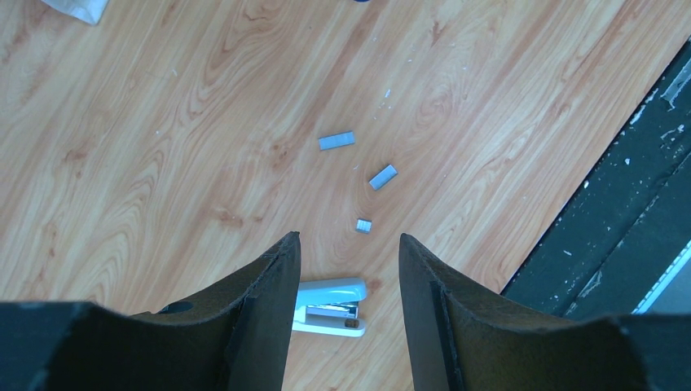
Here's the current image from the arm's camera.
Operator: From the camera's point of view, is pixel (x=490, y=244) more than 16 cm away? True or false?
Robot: true
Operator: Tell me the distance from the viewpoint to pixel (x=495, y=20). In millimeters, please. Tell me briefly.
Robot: From where the picture was taken, pixel (x=495, y=20) is about 336 mm away.
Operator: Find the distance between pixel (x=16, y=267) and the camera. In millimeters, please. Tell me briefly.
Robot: Pixel (x=16, y=267) sits 397 mm from the camera.
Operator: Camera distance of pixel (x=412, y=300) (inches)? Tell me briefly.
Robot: Pixel (x=412, y=300) sits 4.5 in from the camera.
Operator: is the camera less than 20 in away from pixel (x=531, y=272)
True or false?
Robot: true
